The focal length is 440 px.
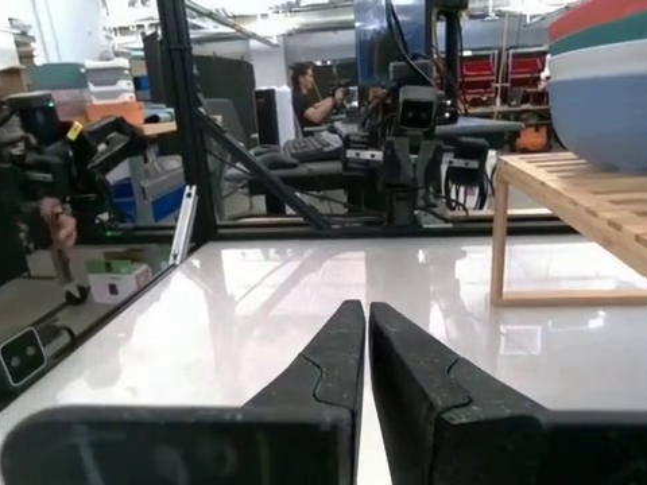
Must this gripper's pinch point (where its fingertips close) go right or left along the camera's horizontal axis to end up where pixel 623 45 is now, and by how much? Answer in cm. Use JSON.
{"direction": "right", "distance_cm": 19.5}

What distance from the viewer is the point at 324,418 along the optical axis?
0.036 meters

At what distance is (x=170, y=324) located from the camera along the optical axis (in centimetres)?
55.8

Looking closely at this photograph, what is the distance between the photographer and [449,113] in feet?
1.923

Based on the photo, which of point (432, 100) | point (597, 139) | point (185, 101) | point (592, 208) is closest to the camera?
point (592, 208)

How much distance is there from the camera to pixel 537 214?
81.7cm

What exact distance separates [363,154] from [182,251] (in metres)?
0.369

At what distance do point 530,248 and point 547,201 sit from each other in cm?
42.3

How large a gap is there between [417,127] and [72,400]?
50.0 cm

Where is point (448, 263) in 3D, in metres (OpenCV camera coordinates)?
(0.195, 0.033, 0.684)

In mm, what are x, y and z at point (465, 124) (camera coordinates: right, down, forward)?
(190, -158, 584)

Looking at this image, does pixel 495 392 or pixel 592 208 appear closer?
pixel 495 392

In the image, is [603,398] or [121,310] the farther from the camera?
[121,310]

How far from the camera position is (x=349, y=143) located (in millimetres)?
607

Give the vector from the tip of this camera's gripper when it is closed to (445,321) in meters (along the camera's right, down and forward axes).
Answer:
(0.133, 0.074, 0.405)

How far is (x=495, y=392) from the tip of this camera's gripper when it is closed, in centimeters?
4.9

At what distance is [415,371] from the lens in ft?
0.225

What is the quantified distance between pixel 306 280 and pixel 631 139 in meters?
0.446

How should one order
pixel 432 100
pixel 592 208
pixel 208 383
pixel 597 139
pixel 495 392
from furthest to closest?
pixel 432 100 → pixel 208 383 → pixel 597 139 → pixel 592 208 → pixel 495 392

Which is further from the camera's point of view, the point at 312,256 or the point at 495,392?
the point at 312,256

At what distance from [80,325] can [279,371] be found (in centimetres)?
29.1

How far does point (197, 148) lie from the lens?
0.790 meters

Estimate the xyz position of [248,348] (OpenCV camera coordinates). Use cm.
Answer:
(-8.4, 11.9, 49.1)

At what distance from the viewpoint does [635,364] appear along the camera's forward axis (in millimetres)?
410

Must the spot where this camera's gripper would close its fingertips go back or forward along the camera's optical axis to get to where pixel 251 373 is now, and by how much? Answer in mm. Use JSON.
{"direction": "forward", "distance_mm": 333}

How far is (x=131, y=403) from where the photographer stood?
0.403 meters

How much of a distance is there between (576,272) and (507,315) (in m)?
0.172
